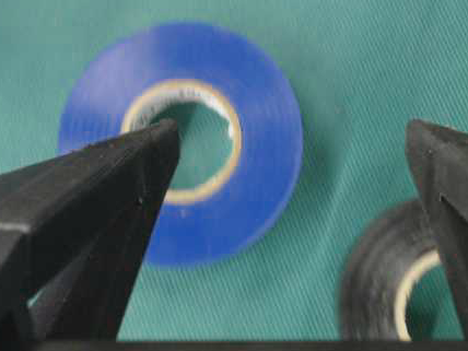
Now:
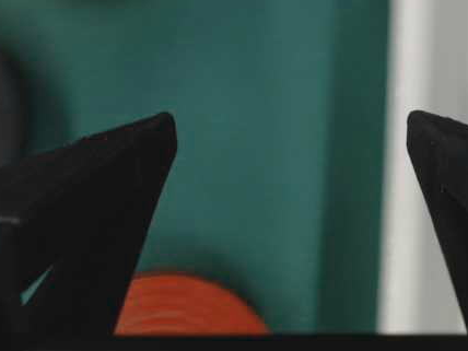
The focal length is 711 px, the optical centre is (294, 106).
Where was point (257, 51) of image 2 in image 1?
out of view
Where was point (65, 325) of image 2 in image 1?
on the gripper
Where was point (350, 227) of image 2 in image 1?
out of view
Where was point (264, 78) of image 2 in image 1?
out of view
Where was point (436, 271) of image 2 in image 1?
out of view
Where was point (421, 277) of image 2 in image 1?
out of view
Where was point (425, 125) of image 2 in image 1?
on the gripper
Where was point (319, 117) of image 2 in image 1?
out of view
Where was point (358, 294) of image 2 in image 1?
out of view
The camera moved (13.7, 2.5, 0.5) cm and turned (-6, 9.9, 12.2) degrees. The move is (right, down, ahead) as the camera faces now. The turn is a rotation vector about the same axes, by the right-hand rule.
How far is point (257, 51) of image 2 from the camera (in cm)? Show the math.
Same point in image 1: out of view, so can't triangulate
Depth ≈ 24.8 cm
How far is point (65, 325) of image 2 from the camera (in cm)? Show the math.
Same point in image 1: it moves with the camera, so can't triangulate
Depth ≈ 11.6 cm
